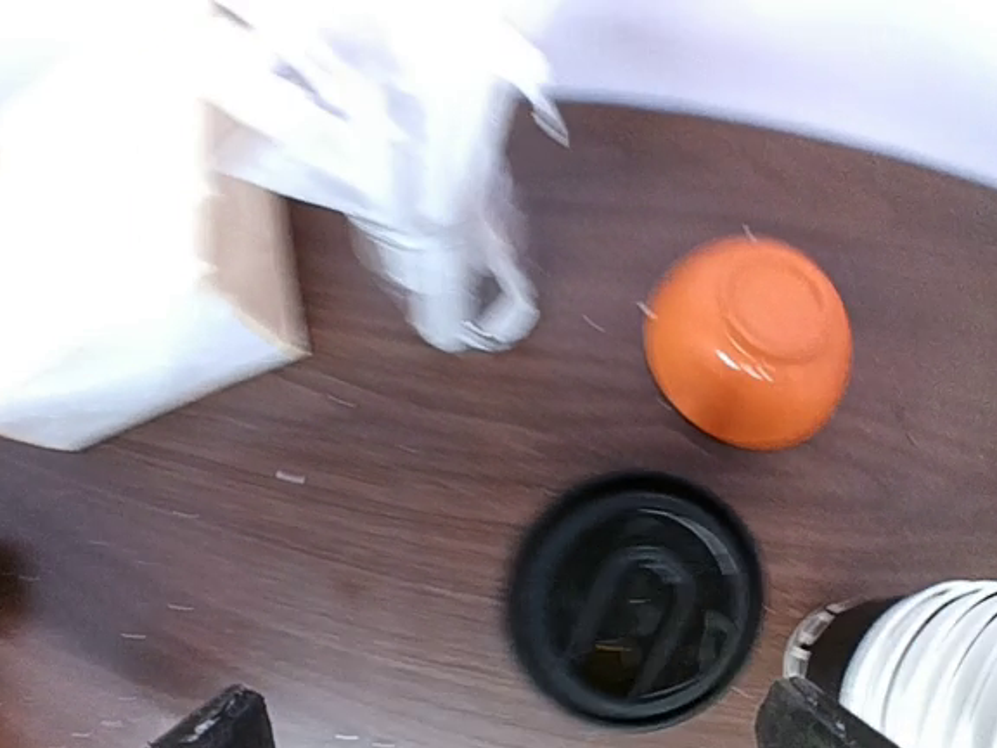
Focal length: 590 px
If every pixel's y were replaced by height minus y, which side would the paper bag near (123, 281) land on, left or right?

Left.

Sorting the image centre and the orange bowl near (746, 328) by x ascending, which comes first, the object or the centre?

The centre.

